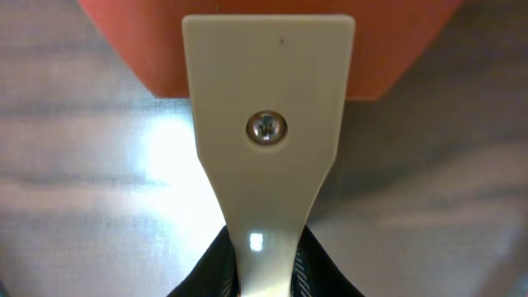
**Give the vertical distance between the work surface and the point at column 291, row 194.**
about 2.1 cm

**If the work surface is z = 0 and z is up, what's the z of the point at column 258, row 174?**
about 2.1 cm

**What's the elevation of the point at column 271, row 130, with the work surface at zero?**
about 2.1 cm

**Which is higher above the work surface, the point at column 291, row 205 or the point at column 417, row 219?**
the point at column 291, row 205

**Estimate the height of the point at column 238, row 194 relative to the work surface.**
about 2.1 cm

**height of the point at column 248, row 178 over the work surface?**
about 2.1 cm

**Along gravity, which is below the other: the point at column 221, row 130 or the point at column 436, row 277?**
the point at column 436, row 277

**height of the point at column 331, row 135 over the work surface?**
about 2.1 cm

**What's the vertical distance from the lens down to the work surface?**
about 7.6 cm

